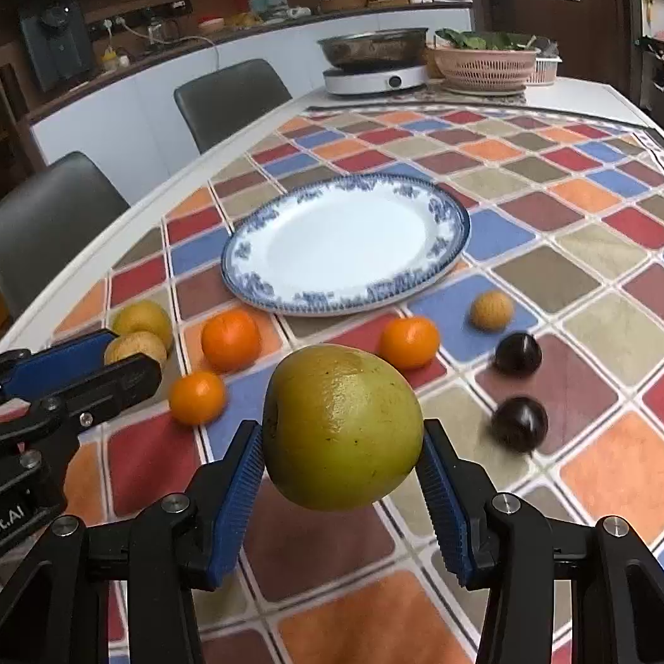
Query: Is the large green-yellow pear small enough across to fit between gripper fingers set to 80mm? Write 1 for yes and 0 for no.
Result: 1
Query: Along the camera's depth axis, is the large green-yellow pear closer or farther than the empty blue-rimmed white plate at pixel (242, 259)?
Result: closer
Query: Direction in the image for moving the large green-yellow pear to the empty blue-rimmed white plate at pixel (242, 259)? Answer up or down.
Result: up
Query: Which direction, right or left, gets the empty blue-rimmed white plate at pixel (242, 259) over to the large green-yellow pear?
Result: right
